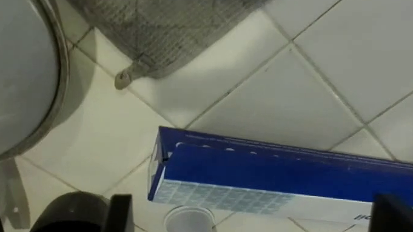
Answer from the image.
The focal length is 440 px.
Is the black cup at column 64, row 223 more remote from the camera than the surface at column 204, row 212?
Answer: Nope.
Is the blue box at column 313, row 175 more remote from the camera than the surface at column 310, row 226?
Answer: Nope.
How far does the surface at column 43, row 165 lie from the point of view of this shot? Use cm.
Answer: 37.4
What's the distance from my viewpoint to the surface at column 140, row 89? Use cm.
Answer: 34.6
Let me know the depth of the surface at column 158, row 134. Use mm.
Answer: 361
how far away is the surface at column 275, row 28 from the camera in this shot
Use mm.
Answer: 334
